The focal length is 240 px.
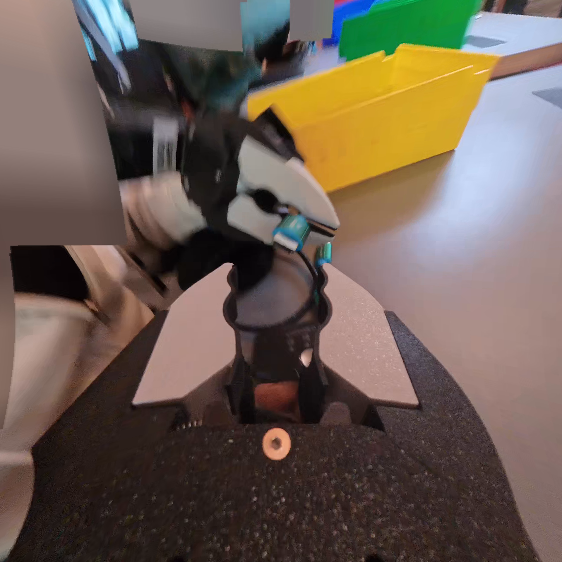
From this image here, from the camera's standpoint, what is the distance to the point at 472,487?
0.156ft

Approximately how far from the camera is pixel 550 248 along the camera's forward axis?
0.21 meters

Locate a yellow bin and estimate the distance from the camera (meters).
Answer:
(380, 121), 0.291 meters

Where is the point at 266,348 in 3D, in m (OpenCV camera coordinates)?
(-0.012, 0.057, 0.199)

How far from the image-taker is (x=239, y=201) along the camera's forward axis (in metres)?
0.19

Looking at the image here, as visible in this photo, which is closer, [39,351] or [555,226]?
[39,351]

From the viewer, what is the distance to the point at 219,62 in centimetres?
83.8

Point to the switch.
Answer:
(291, 343)

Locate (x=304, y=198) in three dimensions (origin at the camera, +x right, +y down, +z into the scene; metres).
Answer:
(0.016, -0.057, 0.162)

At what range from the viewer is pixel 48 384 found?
18.9cm

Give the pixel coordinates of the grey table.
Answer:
(456,273)

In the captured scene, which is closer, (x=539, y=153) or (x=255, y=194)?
(x=255, y=194)

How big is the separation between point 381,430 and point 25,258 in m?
0.27

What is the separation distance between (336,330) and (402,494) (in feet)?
0.15

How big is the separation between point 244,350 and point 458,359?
17.4cm

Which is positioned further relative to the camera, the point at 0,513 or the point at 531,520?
the point at 0,513

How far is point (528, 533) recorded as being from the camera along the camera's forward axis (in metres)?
0.12

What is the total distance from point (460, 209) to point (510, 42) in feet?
1.84

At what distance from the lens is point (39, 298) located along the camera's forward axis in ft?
0.63

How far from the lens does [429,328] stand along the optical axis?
0.641 ft

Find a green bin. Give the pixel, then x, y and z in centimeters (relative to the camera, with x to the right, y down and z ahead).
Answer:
(404, 33), at (28.3, -56.7, 54.0)

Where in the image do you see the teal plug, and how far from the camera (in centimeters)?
[291,231], 15.6 centimeters
